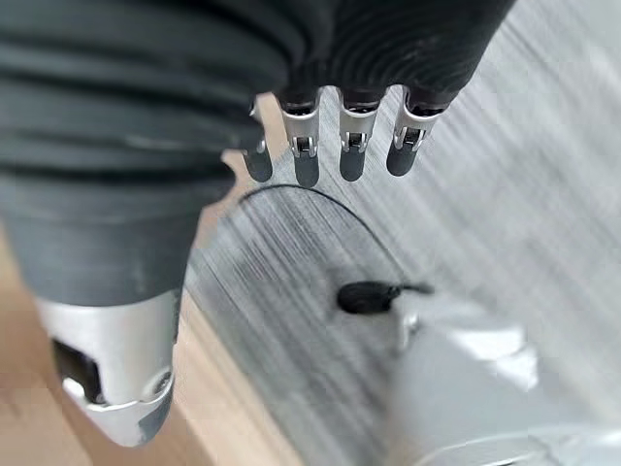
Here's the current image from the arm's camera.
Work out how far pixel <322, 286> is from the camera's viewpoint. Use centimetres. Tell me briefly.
The camera sees pixel <322, 286> at a depth of 62.8 centimetres.
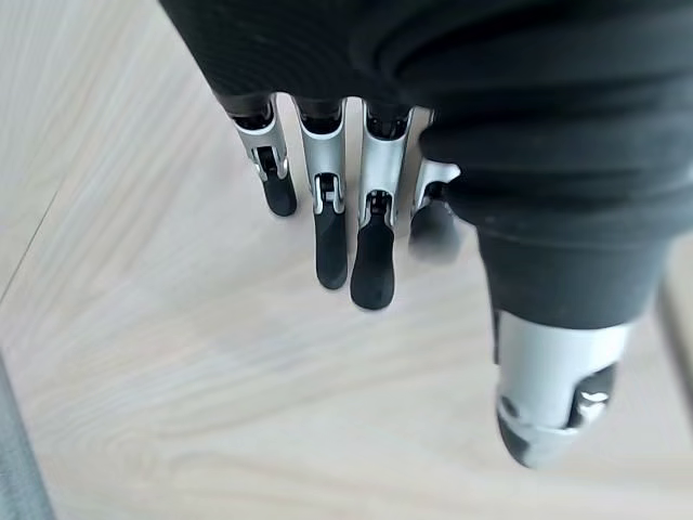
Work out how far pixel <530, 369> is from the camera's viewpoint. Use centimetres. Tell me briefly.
The camera sees pixel <530, 369> at a depth of 6.7 centimetres.
